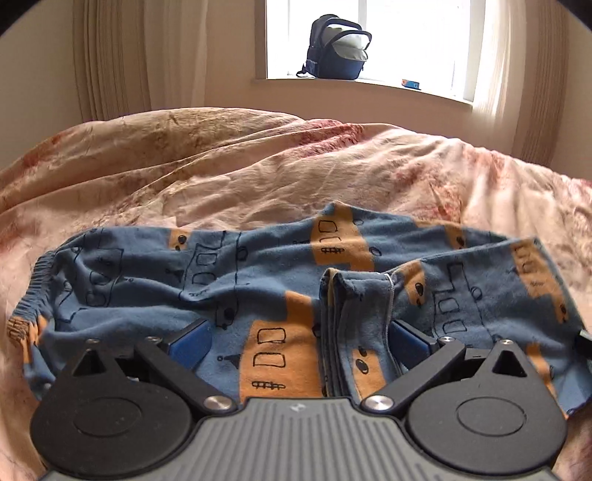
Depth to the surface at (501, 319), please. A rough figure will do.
Around 15 centimetres
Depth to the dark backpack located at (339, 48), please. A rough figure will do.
Around 122 centimetres
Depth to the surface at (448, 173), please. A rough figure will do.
Around 29 centimetres
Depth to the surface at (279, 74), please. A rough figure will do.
Around 143 centimetres
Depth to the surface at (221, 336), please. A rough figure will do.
Around 15 centimetres
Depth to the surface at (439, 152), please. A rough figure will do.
Around 33 centimetres
